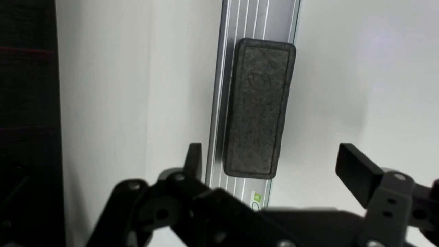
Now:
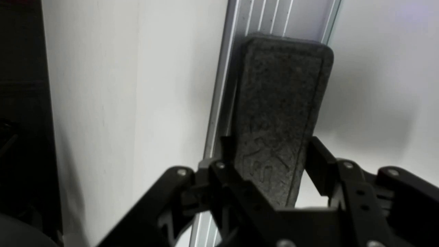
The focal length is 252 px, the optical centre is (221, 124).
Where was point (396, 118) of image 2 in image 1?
[353, 111]
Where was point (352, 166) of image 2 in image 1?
on the gripper
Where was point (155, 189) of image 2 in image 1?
on the gripper
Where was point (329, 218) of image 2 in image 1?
on the gripper
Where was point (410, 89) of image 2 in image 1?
[358, 88]
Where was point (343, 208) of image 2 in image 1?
on the gripper
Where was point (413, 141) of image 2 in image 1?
[367, 126]
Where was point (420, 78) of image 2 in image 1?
[363, 79]
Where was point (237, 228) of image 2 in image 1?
on the gripper
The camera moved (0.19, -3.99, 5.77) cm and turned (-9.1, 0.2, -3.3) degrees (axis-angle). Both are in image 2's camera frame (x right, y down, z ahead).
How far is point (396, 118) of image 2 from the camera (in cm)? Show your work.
Match in image 1: (353, 111)
Lens distortion: small
With the camera's turn undone = (353, 111) rotated by (9.1, -0.2, 3.3) degrees = (356, 78)
Disparity in x = 356 − 396 = -40 px
Pixels from centre = 356 − 221 = 135 px
Depth = (focal length × move right − pixels from centre × move ahead) / disparity = (252 × 0.19 − 135 × 5.77) / (-40) = (47.88 − 778.95) / (-40) = -731.07 / (-40) = 18.3 cm
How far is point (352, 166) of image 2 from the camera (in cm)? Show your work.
Match in image 1: it moves with the camera, so can't triangulate
Depth by eye ≈ 12.4 cm
